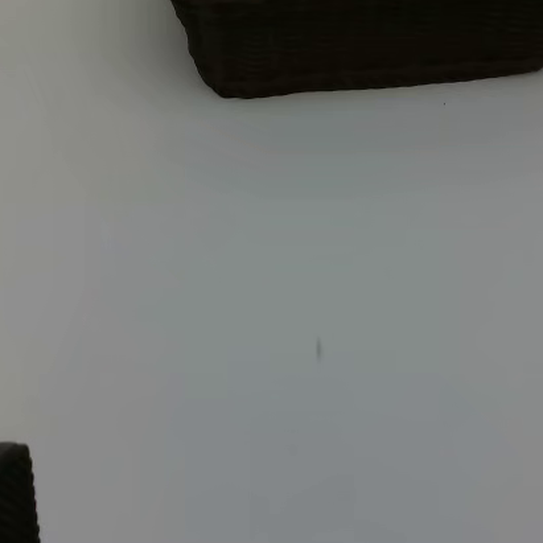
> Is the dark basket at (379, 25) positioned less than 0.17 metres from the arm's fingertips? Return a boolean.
False
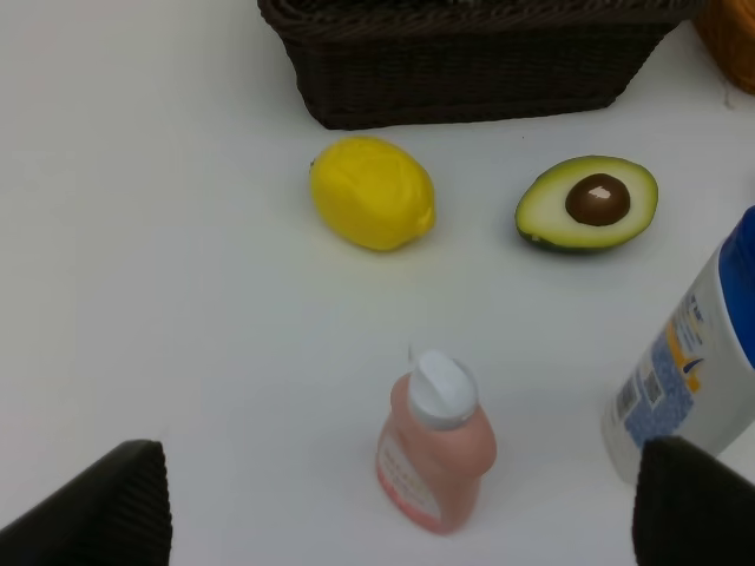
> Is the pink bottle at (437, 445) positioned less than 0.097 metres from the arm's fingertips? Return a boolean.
False
